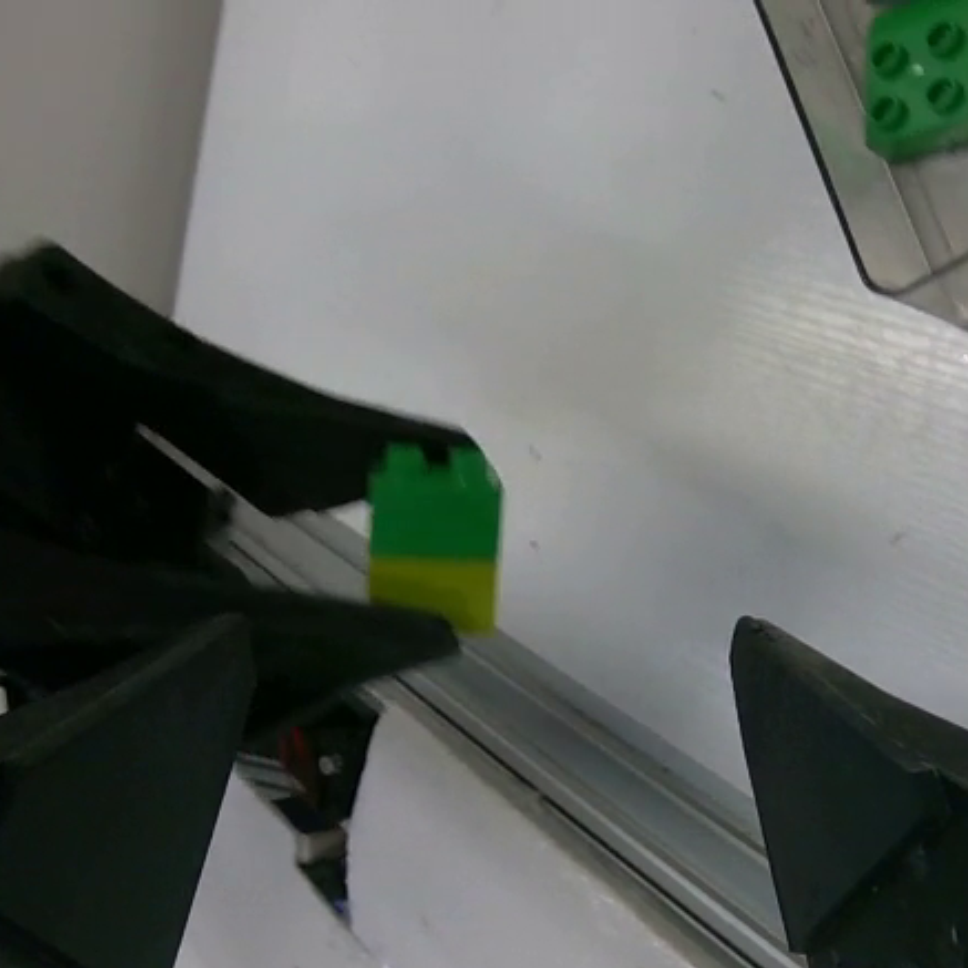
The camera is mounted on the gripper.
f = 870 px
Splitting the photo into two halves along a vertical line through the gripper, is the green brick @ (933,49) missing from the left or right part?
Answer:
left
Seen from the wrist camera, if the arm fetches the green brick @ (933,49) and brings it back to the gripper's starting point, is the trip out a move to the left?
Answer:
no
